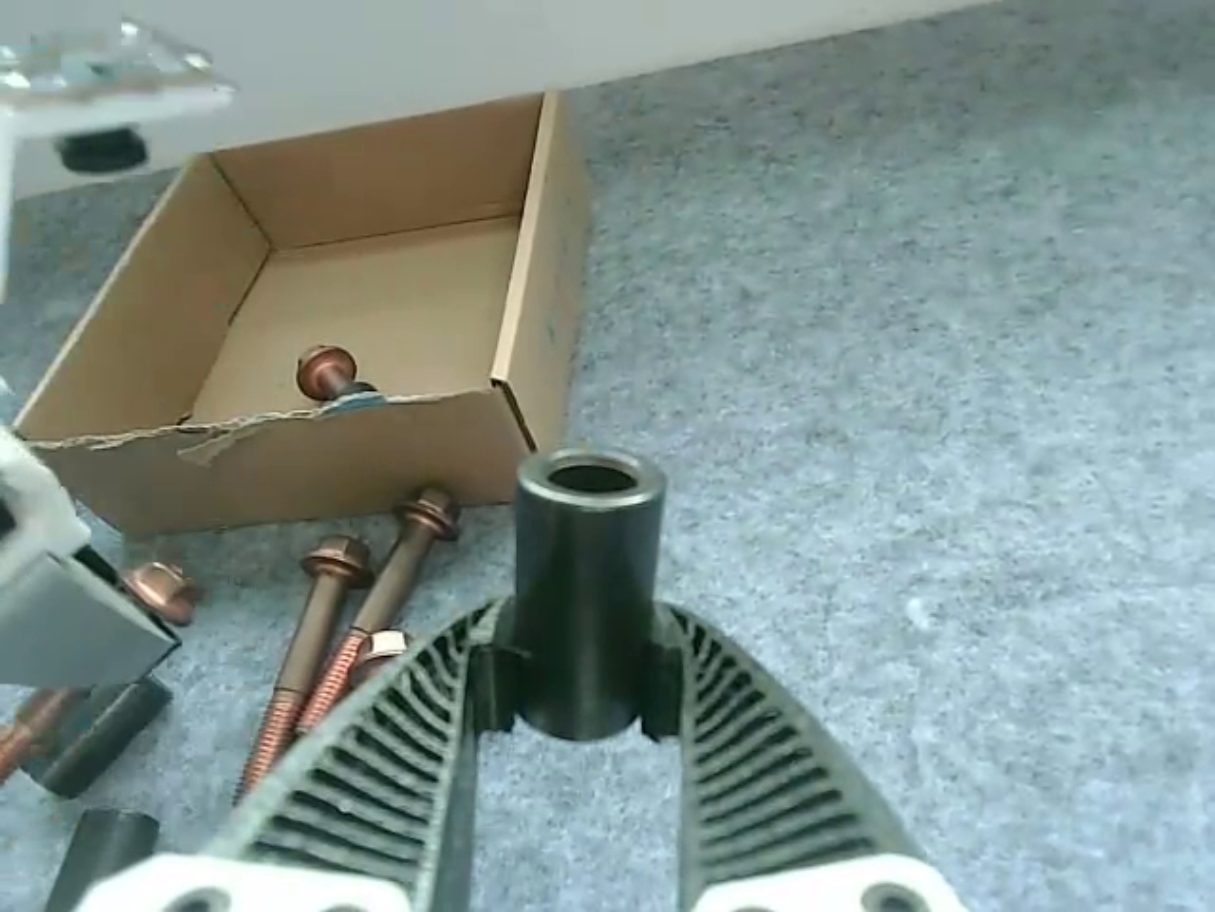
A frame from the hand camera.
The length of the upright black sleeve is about 38 mm.
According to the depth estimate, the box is 335 mm from the camera.
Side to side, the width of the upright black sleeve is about 17 mm.
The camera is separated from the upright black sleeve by 100 mm.
